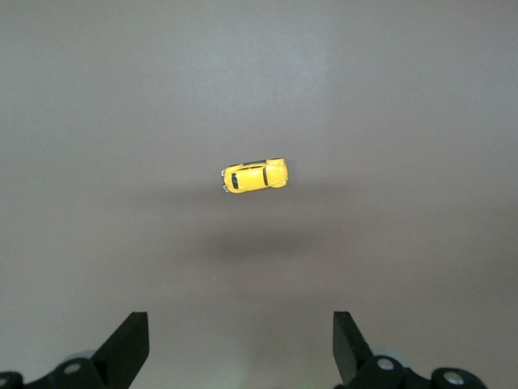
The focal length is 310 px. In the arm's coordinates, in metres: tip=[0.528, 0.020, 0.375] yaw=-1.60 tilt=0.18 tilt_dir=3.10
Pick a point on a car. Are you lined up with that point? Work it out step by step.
Car: pixel (254, 176)
Going straight down, the gripper lands at: (255, 178)
Offset right in the picture ~ -0.001 m
Offset up in the picture ~ 0.002 m
Picture right, in the arm's axes = (cos(yaw), sin(yaw)) = (cos(-1.60), sin(-1.60)) = (-0.029, -1.000)
Picture up, in the arm's axes = (-sin(yaw), cos(yaw)) = (1.000, -0.029)
Move = offset right * picture right + offset up * picture up = -0.001 * (-0.029, -1.000) + 0.002 * (1.000, -0.029) = (0.002, 0.001) m
Target = tip + move = (0.528, 0.020) + (0.002, 0.001) = (0.530, 0.021) m
Length of the move = sqrt(0.002**2 + 0.001**2) = 0.002 m
Lined up (within 0.02 m)? 0.002 < 0.02, so yes
